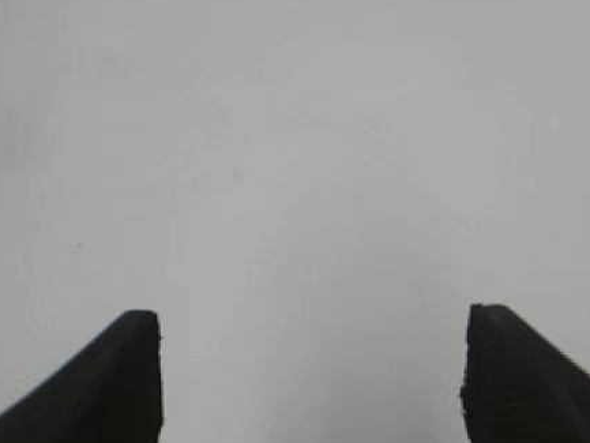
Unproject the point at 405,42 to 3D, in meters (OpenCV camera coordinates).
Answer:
(0.088, -0.142, 0.528)

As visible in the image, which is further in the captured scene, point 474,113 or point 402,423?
point 474,113

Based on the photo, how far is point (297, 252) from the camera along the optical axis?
1.342 feet

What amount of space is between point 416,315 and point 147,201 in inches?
7.23

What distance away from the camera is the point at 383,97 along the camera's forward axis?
49.1 centimetres

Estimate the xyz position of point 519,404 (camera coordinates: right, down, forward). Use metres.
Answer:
(0.032, 0.026, 0.094)

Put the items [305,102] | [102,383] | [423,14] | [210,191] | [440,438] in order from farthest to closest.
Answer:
[423,14] → [305,102] → [210,191] → [440,438] → [102,383]

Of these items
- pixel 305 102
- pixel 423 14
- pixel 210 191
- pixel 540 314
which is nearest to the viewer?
pixel 540 314

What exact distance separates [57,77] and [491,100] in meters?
0.319

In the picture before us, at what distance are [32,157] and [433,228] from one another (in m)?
0.269

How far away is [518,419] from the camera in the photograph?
0.310 ft

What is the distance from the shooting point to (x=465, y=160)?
1.494 ft

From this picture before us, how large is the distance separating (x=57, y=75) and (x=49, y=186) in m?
0.105

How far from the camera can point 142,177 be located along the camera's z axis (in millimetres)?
444

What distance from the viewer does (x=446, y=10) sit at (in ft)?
1.814

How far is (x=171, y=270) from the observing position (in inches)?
15.77

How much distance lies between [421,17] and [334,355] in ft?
1.021

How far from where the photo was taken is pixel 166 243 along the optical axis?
0.413 m

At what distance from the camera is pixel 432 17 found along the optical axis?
54.7cm

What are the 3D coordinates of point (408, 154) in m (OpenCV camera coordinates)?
(0.078, -0.046, 0.458)

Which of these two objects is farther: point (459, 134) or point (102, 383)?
point (459, 134)

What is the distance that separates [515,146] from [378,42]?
14.1 cm

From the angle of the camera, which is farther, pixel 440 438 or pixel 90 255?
pixel 90 255
